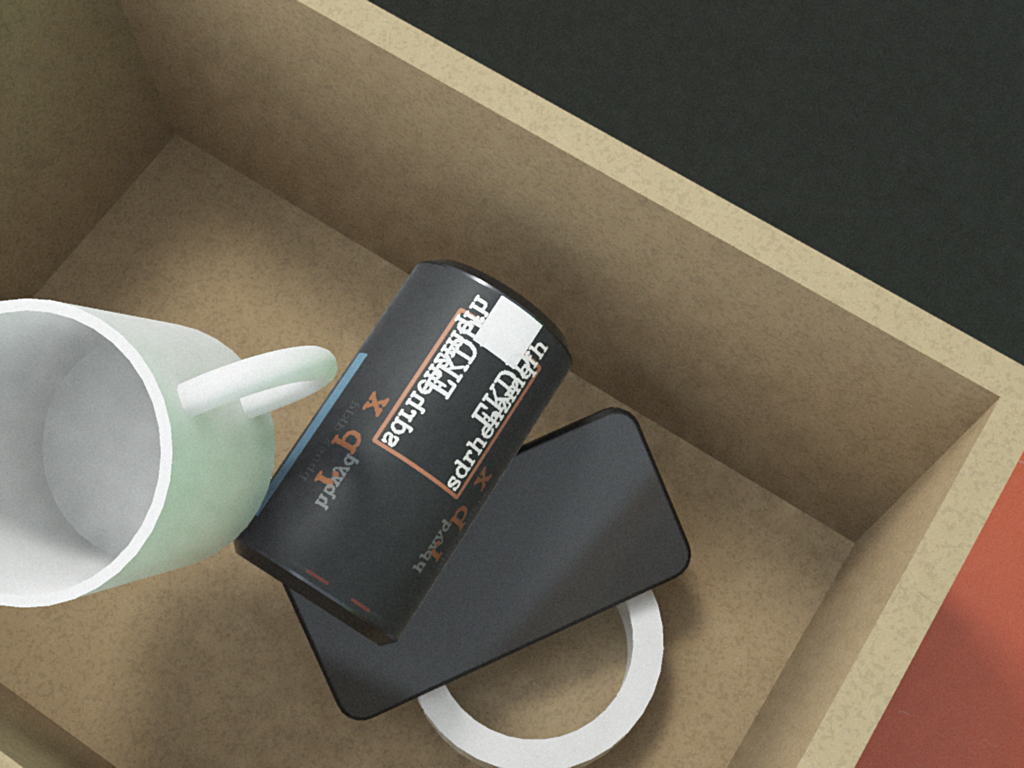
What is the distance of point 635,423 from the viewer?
485mm

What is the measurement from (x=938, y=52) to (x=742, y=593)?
0.520 metres

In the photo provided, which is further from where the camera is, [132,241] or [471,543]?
[132,241]

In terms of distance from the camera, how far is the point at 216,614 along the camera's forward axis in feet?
1.706

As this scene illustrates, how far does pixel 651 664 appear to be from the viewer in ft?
1.608

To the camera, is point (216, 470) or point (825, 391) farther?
point (825, 391)

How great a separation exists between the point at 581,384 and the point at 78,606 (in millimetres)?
226

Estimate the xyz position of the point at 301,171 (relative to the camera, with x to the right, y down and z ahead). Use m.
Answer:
(-0.089, -0.090, 0.550)

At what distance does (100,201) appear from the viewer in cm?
57.7

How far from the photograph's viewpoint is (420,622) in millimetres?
477

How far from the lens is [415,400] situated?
1.383 ft

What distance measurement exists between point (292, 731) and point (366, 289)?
7.53 inches

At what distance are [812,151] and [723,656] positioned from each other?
64.2 centimetres

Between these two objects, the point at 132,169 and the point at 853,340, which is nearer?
the point at 853,340

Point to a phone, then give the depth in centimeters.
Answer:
[520,566], 48.1 centimeters

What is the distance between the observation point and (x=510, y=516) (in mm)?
480

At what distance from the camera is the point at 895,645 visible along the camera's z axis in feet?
1.151

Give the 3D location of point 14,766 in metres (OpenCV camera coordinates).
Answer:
(-0.129, 0.099, 0.337)
